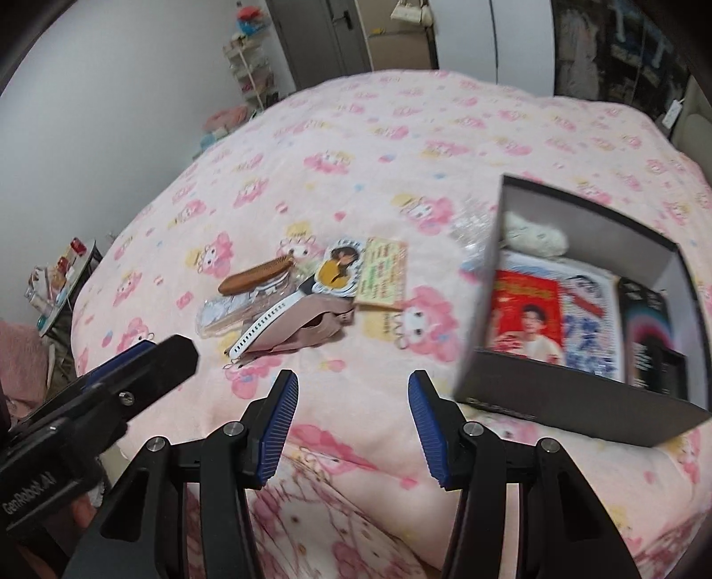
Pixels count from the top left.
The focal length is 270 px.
The yellow card at (383,276) lies at a distance from the red booklet at (525,312) of about 7 inches.
From where the picture was taken, the yellow card at (383,276) is about 13 inches away.
Out of the brown comb at (254,276) and the red booklet at (525,312), closest to the camera is the red booklet.
